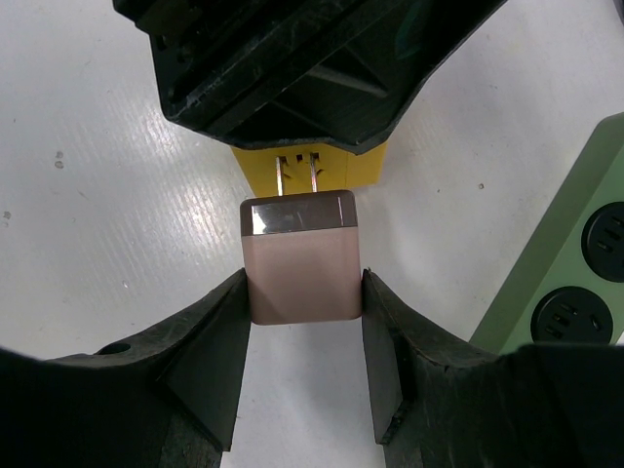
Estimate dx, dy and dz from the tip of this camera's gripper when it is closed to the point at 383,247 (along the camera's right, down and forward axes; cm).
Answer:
(3.9, -1.1, 5.3)

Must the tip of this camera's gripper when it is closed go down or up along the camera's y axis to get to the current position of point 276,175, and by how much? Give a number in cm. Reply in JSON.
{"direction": "up", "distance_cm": 4.1}

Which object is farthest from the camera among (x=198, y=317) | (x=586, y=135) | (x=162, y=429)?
(x=586, y=135)

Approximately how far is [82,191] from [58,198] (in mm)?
14

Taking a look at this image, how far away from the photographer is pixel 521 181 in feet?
0.660

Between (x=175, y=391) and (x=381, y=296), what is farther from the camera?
(x=381, y=296)

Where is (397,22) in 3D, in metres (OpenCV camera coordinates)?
(0.016, -0.043, 0.078)

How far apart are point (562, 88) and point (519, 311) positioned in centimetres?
12.0

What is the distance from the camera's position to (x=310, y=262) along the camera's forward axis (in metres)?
0.130

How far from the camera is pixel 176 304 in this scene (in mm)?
203

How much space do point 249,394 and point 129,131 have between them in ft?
0.504

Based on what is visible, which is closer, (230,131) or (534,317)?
(230,131)

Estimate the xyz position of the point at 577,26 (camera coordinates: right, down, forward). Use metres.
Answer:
(0.136, -0.108, 0.199)

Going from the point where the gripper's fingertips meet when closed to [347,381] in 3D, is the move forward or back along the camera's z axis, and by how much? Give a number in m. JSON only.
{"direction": "forward", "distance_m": 0.054}

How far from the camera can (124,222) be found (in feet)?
0.664

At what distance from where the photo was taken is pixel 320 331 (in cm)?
20.3

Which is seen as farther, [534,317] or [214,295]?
[534,317]

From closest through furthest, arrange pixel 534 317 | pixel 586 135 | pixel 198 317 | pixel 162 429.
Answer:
1. pixel 162 429
2. pixel 198 317
3. pixel 534 317
4. pixel 586 135

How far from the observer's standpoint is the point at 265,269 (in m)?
0.131

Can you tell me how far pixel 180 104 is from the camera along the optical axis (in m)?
0.064

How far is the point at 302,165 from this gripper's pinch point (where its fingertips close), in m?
0.045

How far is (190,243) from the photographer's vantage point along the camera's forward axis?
0.202 m

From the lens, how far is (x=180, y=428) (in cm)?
7.4

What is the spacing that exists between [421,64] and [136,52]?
0.170m

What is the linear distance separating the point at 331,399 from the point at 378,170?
123 mm

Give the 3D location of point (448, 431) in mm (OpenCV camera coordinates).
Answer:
(18, 28, 54)

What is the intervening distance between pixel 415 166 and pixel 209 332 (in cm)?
14.6
